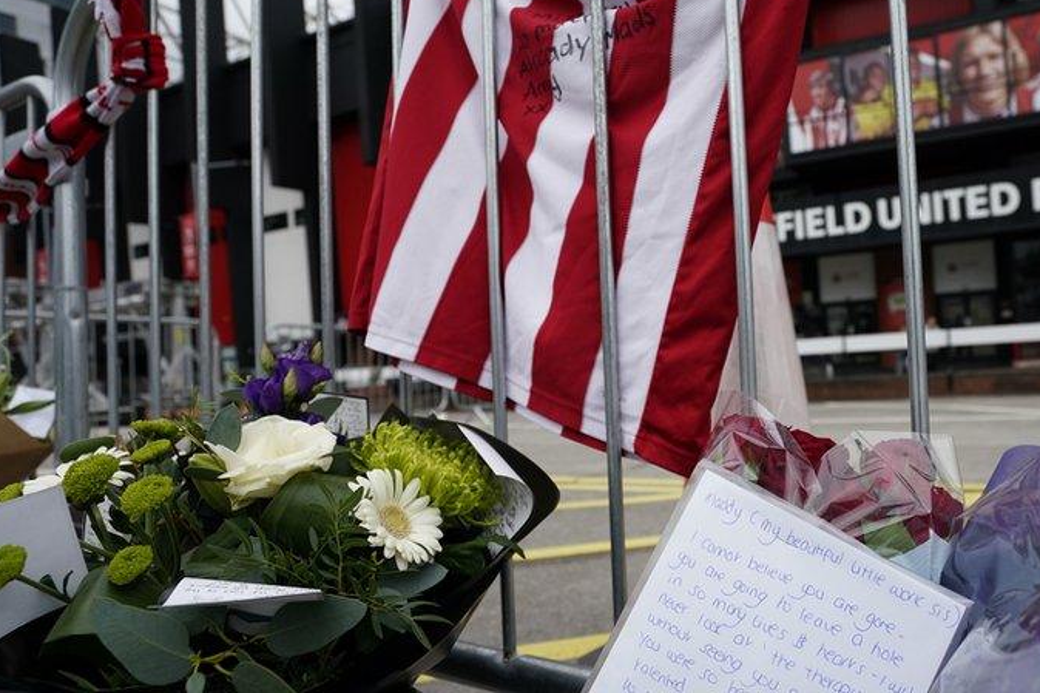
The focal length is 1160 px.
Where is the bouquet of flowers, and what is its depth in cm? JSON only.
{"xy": [273, 530], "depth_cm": 70.1}
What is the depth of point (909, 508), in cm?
66.5
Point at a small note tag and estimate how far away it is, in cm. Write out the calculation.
Pixel: (235, 593)
Opposite edges: (168, 593), (324, 594)
Apparent span = √((324 - 168)² + (594 - 593)²) = 156 px
Real span ≈ 8.5 cm
Distance = focal length × real span / apparent span = 1160 × 8.5 / 156 = 63.2 cm
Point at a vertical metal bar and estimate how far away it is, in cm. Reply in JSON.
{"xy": [324, 107], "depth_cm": 118.2}
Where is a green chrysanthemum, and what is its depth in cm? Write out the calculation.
Pixel: (435, 471)
Opposite edges: (369, 432), (496, 505)
Apparent span = √((496 - 369)² + (505 - 432)²) = 146 px
Real span ≈ 9.4 cm
Distance = focal length × real span / apparent span = 1160 × 9.4 / 146 = 74.7 cm
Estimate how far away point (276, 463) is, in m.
0.708
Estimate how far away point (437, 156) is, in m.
1.153
